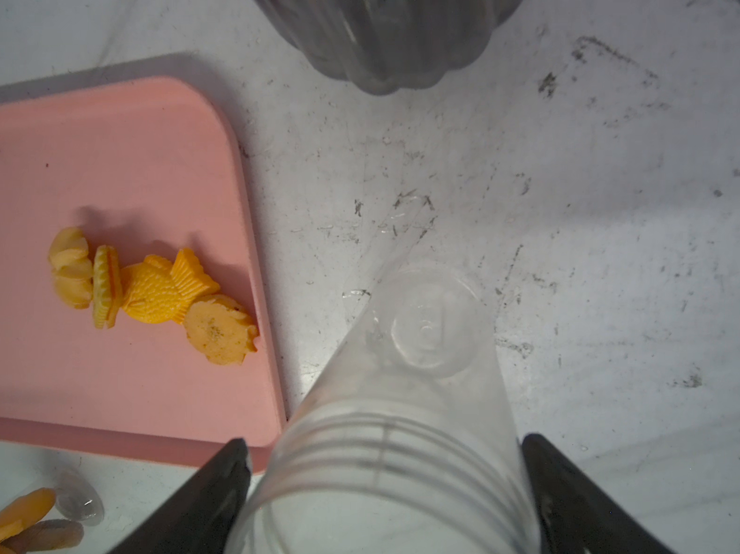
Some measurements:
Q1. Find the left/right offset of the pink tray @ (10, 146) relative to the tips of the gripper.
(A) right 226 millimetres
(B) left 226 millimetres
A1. (B) left 226 millimetres

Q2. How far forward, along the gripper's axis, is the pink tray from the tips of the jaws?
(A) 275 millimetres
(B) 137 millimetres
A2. (B) 137 millimetres

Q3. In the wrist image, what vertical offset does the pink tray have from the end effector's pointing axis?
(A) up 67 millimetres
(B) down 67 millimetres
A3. (A) up 67 millimetres

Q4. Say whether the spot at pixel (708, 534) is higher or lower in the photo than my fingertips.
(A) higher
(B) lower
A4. (B) lower

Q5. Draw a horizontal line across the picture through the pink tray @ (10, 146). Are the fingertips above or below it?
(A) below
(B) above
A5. (A) below

